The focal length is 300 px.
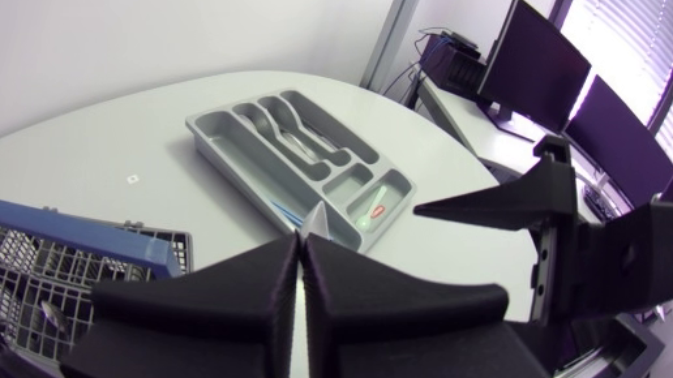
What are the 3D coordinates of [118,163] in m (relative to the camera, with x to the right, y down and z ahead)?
(-0.362, -0.035, 0.395)

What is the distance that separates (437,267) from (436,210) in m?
0.382

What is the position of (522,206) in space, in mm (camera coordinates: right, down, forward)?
(93, 11, 127)

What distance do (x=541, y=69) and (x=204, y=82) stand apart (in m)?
1.310

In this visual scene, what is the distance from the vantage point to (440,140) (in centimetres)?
84.2

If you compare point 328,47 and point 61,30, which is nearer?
point 61,30

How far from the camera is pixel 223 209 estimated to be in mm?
421

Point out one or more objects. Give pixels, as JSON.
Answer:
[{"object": "drawer organizer", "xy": [209, 125]}]

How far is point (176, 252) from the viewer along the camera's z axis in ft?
0.759

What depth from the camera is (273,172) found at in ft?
1.594

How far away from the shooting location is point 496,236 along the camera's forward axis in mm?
606

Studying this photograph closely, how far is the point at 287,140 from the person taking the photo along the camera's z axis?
0.577 metres

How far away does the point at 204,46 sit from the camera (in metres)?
0.616

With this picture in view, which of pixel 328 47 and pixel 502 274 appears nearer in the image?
pixel 502 274

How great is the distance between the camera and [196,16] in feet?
1.764

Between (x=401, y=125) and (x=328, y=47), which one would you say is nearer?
(x=401, y=125)

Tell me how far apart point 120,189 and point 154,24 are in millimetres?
376

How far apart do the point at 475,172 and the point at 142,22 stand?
35.94 inches
